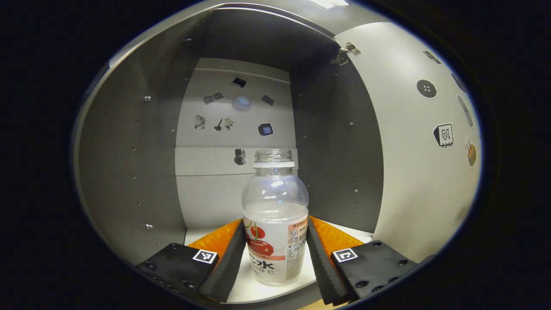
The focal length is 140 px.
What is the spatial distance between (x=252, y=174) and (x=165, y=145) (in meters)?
0.219

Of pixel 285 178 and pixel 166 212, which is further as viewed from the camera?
pixel 166 212

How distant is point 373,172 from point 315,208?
20.0 centimetres

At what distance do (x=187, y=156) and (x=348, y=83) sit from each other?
1.355 feet

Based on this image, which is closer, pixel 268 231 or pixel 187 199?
pixel 268 231

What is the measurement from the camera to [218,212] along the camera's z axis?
29.3 centimetres

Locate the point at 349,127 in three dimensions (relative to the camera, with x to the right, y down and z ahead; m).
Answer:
(0.158, -0.070, 0.255)

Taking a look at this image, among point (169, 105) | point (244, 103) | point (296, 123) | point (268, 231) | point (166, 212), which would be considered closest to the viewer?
point (268, 231)

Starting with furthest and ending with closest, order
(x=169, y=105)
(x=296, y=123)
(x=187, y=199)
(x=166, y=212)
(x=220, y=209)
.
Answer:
(x=296, y=123) → (x=220, y=209) → (x=187, y=199) → (x=169, y=105) → (x=166, y=212)

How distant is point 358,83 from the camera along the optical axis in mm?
212

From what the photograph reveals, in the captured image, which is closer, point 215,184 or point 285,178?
point 285,178

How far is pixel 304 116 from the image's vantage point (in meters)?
0.382

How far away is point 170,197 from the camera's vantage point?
19.8cm

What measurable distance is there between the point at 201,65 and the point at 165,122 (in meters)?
0.288

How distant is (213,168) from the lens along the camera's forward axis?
297 millimetres

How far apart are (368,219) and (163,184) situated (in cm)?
39.0

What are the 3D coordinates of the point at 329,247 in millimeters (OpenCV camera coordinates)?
(41, 76, 74)

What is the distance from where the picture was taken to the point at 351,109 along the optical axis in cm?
24.5

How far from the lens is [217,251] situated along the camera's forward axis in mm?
72

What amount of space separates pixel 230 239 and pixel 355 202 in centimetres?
25.4

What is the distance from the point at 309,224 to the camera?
0.388 ft

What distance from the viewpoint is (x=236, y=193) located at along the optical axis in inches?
12.53

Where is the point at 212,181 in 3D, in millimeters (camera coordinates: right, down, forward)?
(-147, 66, 293)
